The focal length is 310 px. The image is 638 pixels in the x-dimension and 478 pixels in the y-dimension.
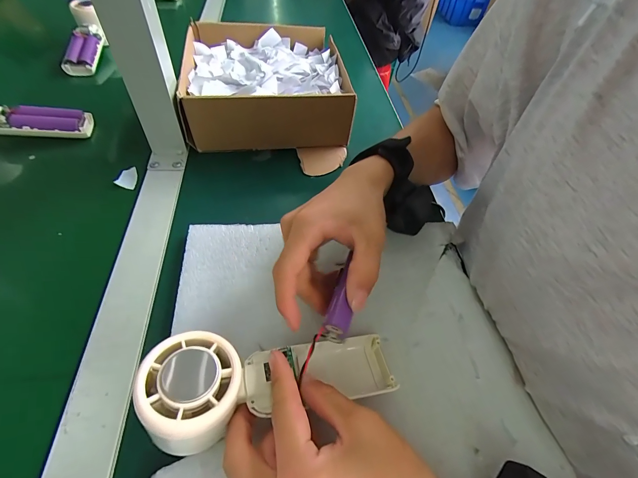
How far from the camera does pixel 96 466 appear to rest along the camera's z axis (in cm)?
19.4

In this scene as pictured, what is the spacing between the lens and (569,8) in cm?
21.3

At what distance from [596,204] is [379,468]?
183 millimetres

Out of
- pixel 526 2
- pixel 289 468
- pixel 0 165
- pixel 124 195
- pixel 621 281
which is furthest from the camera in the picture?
pixel 0 165

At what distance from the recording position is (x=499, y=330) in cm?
26.3

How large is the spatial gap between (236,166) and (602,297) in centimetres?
35.4

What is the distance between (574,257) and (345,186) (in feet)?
0.504

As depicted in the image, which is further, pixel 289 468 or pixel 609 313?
pixel 609 313

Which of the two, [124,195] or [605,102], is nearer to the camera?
[605,102]

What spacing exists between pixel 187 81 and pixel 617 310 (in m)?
0.439

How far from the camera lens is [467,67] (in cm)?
29.5

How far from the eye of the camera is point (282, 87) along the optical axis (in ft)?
1.272

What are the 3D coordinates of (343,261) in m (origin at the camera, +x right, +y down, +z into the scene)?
(0.023, 0.021, 0.294)

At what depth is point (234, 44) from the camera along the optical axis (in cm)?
43.8

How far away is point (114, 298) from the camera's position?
0.261m

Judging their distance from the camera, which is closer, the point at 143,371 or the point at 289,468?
the point at 289,468

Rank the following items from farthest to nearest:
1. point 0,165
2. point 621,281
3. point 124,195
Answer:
point 0,165 → point 124,195 → point 621,281

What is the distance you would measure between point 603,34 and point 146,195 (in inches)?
15.47

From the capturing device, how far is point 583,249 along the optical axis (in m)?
0.178

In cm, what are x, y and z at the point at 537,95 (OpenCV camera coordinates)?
(16.9, -11.1, 23.7)

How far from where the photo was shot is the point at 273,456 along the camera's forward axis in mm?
184

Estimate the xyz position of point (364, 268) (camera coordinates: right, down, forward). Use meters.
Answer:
(0.031, 0.020, 0.210)

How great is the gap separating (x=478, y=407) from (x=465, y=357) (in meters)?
0.036
